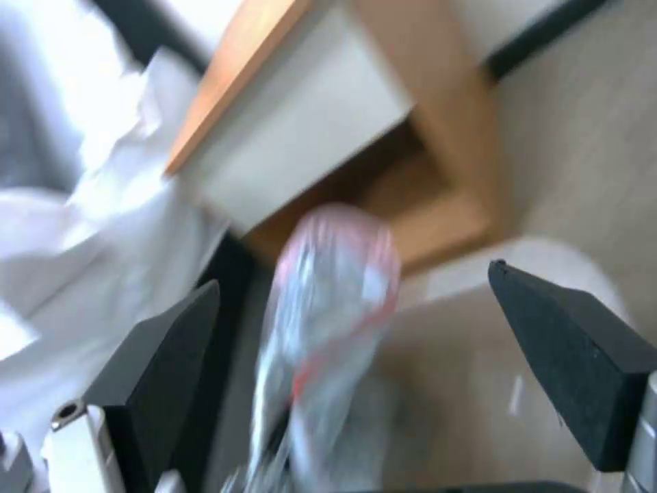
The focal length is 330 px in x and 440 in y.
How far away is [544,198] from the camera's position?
539mm

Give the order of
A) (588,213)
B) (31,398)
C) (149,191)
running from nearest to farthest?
(31,398) → (588,213) → (149,191)

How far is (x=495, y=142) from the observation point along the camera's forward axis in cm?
62.3

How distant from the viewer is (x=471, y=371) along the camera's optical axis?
0.519m

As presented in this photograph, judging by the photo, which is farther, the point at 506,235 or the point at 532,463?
the point at 506,235

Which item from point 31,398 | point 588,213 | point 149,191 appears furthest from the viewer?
point 149,191

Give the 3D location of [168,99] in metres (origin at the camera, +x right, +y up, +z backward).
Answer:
(-0.332, 0.228, -0.681)

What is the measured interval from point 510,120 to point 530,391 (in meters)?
0.394

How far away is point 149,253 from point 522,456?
588 millimetres

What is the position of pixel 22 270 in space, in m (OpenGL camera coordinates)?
(-0.346, -0.020, -0.370)

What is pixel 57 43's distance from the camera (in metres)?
0.608

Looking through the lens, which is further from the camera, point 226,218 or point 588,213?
point 226,218

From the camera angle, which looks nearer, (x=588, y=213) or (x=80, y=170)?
(x=588, y=213)

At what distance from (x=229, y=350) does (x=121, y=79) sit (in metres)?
0.448

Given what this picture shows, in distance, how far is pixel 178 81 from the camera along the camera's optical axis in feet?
2.374

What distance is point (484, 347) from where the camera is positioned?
1.698ft

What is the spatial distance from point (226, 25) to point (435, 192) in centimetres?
53.0

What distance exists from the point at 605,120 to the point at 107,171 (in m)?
0.820

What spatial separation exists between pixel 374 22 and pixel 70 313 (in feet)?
1.512

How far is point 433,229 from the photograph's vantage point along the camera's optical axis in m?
0.589

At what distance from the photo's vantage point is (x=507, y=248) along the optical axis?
1.789ft

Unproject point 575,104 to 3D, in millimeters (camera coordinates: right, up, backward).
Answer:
(418, 182, -562)

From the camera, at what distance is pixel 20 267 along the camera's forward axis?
1.205 feet
